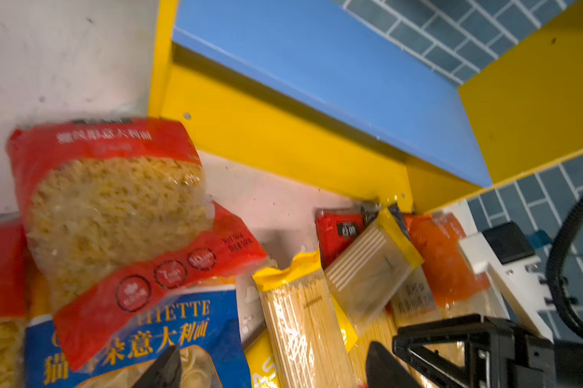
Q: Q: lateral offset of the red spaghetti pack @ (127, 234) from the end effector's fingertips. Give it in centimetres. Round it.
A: Left 11 centimetres.
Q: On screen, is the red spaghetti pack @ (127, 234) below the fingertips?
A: No.
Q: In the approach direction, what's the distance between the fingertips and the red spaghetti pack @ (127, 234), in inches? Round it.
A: 5 inches.
